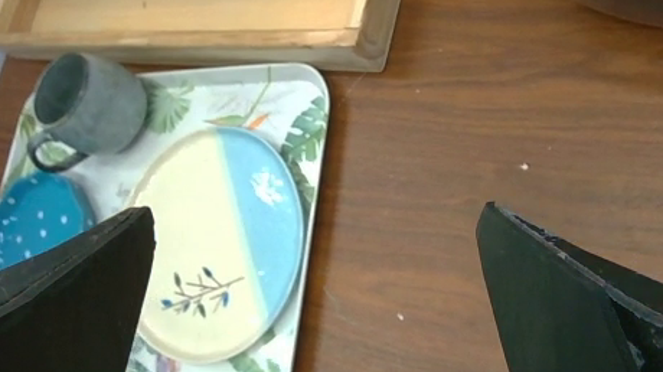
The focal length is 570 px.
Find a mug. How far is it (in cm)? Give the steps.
Location: (88, 98)
Edge pixels: (34, 108), (144, 122)
Size in pixels = √((144 - 34)² + (122 - 108)²) = 111 px
True size ≈ 10.7 cm
Depth = focal length · true size / size in pixels = 570 · 10.7 / 111 = 54.9 cm
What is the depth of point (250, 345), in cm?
46.4
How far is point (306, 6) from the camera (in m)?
0.53
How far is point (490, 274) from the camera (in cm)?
13.9
